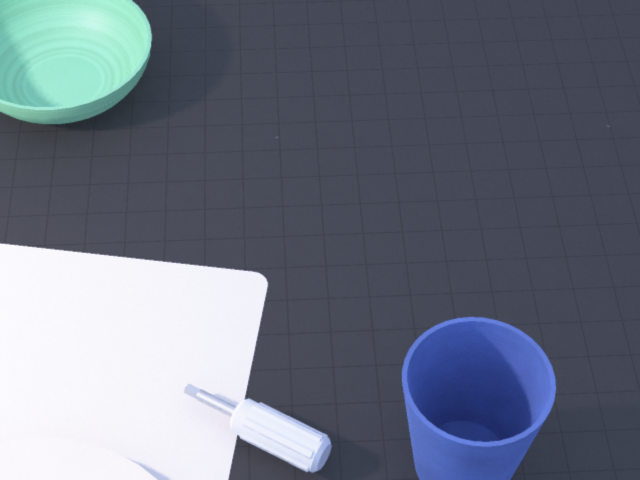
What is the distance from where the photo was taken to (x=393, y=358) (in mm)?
883

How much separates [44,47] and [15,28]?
0.028 m

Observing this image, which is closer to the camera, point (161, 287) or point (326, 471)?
point (326, 471)

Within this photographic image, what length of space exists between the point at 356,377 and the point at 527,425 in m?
0.133

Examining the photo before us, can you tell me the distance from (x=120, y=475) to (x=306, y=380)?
14.3cm

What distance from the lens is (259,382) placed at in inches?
34.23

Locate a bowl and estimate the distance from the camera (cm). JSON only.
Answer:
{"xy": [69, 57], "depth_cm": 106.8}

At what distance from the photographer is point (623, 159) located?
1.004m

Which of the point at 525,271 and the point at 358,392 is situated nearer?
the point at 358,392

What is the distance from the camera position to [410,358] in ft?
2.508

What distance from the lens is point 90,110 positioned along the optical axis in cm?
98.2

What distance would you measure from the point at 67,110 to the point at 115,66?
100 mm

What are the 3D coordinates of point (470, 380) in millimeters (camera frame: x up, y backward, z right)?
(-90, -819, 97)

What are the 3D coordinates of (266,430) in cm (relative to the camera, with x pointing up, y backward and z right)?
(-12.2, -81.7, -3.4)

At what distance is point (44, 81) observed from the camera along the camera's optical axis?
3.444ft

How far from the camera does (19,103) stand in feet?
3.385

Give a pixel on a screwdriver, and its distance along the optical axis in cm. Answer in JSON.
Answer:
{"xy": [271, 430], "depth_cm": 81.7}

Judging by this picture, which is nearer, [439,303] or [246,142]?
[439,303]

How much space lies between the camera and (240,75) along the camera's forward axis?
106.2 cm
